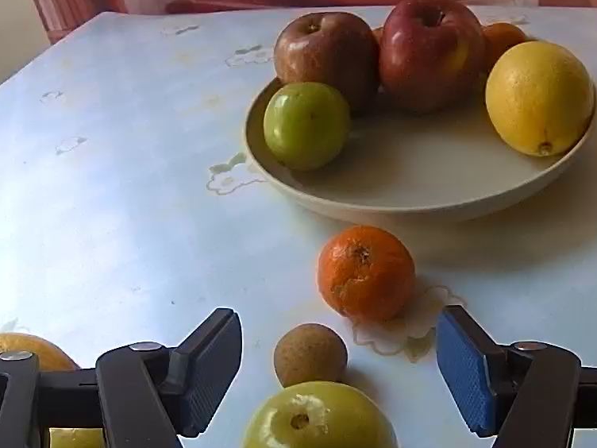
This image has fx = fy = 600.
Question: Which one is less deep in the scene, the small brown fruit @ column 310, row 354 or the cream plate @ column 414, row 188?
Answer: small brown fruit

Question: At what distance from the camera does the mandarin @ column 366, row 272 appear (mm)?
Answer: 221

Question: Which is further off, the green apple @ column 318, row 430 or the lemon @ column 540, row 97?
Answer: lemon

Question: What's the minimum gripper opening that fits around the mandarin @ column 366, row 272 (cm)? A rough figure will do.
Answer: 4

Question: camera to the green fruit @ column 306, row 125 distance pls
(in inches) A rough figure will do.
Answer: 12

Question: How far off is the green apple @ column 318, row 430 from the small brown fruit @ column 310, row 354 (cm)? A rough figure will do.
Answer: 5

